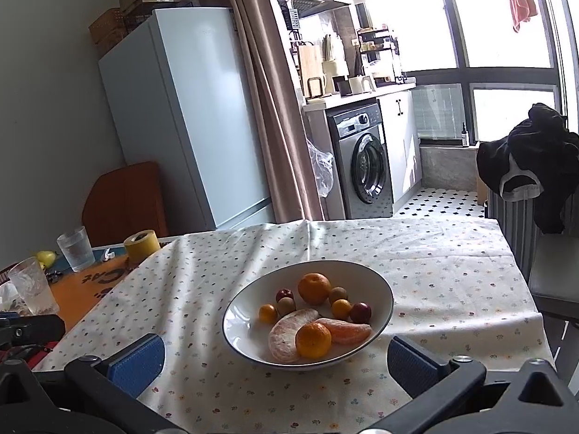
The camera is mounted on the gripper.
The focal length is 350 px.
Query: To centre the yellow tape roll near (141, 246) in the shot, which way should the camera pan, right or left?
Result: left
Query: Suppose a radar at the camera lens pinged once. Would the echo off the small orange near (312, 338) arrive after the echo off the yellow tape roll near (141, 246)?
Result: no
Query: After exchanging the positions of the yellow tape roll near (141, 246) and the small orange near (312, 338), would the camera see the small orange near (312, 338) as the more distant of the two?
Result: yes
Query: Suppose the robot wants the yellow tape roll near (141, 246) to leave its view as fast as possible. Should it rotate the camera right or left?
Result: right
